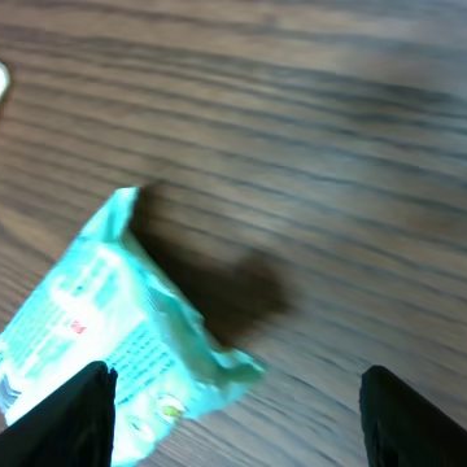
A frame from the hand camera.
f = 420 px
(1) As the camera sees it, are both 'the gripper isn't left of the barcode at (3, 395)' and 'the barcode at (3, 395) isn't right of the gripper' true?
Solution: Yes
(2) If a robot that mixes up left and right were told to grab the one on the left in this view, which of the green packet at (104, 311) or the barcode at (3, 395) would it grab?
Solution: The green packet
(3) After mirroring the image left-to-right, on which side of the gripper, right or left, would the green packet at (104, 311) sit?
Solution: Right
